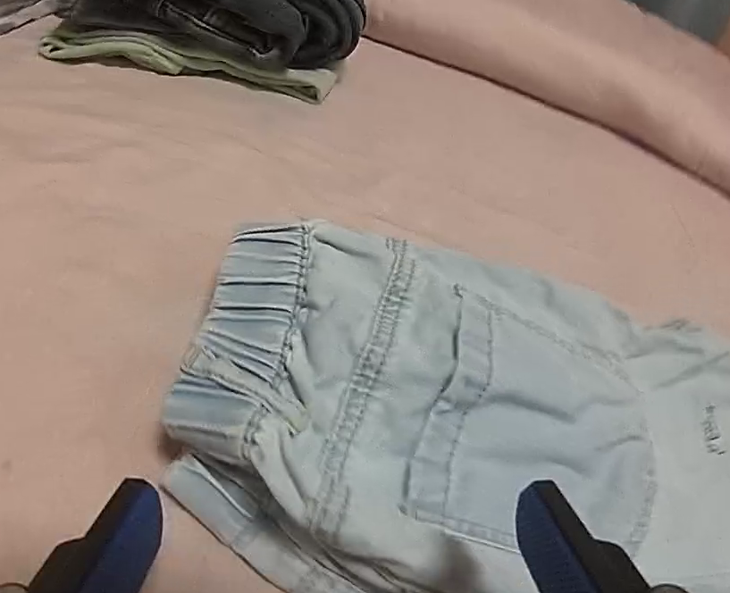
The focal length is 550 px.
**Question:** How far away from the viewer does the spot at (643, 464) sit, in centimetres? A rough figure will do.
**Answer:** Approx. 20 cm.

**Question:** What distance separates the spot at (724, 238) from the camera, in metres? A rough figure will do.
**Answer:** Approx. 0.43 m.

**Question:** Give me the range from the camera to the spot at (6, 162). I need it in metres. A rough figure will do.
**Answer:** Approx. 0.23 m.

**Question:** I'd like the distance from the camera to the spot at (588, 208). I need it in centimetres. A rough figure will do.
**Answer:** Approx. 37 cm.

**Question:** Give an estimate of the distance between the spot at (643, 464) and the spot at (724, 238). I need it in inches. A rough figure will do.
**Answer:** Approx. 14 in.

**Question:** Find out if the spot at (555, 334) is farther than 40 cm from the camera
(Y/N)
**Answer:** N.

